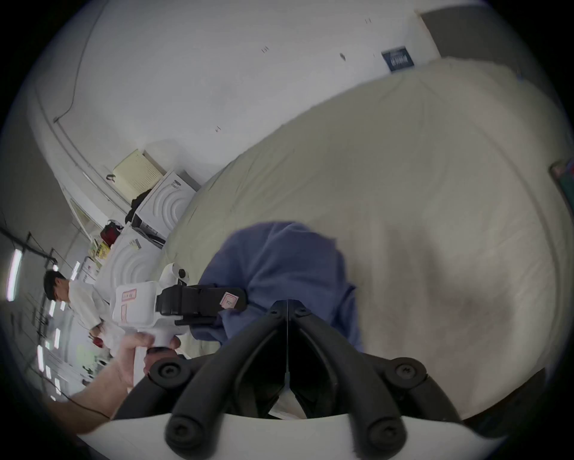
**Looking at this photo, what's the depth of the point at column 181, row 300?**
I'd estimate 16.3 cm.

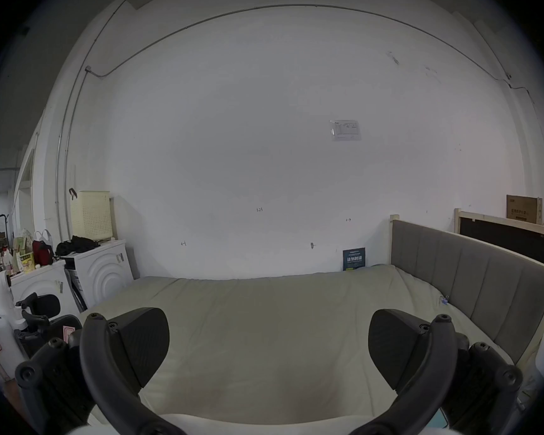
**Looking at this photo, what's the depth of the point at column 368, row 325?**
I'd estimate 54.6 cm.

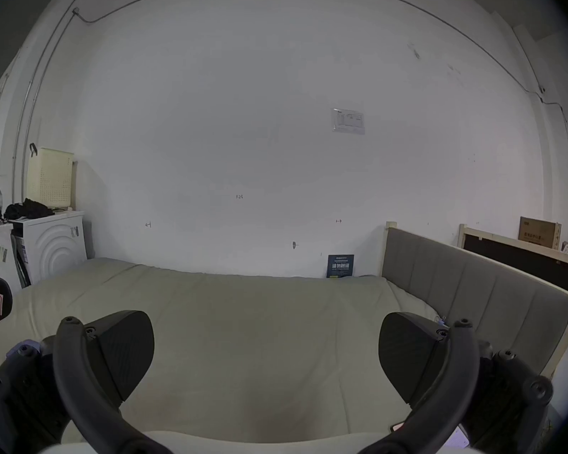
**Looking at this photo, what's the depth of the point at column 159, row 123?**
I'd estimate 106.1 cm.

